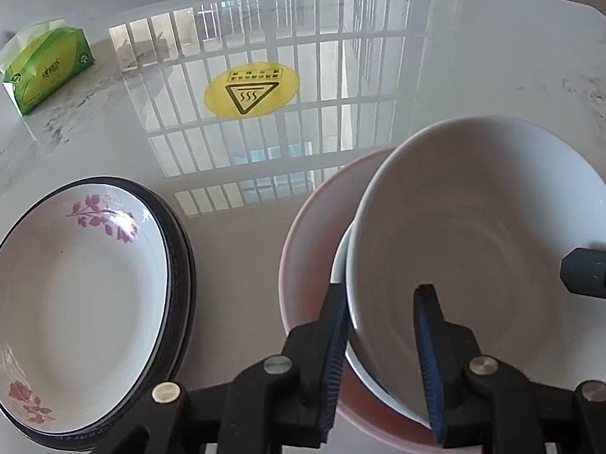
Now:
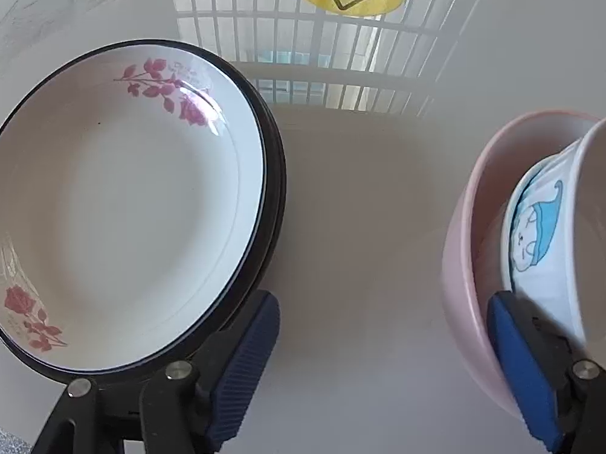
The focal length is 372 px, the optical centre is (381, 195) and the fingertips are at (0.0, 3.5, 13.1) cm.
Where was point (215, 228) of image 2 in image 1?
[147, 316]
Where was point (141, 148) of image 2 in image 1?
[94, 265]
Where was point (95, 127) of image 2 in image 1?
[60, 255]
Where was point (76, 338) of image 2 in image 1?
[61, 413]
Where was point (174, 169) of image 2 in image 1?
[118, 278]
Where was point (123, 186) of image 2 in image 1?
[86, 296]
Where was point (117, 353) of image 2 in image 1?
[87, 416]
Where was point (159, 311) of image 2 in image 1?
[115, 383]
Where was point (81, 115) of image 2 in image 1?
[47, 247]
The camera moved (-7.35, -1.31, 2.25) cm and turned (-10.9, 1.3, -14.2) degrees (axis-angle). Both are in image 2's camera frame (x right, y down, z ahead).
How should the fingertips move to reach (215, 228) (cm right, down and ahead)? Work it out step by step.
Same point in image 1: (147, 316)
Lens distortion: too large to triangulate
Estimated depth ≈ 15.7 cm
Right of the camera ≈ -7.5 cm
Down from the camera ≈ 1.5 cm
Offset = (right, down, depth) - fingertips = (-7.5, 1.5, 15.7) - (0.0, 3.5, 13.1) = (-7.5, -2.0, 2.6) cm
Between the fingers? no
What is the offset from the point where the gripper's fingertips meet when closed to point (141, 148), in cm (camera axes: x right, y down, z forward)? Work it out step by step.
Same point in image 1: (94, 265)
Lens distortion: too large to triangulate
Estimated depth ≈ 16.9 cm
Right of the camera ≈ -13.0 cm
Down from the camera ≈ -2.6 cm
Offset = (right, down, depth) - fingertips = (-13.0, -2.6, 16.9) - (0.0, 3.5, 13.1) = (-13.0, -6.1, 3.8) cm
Between the fingers? no
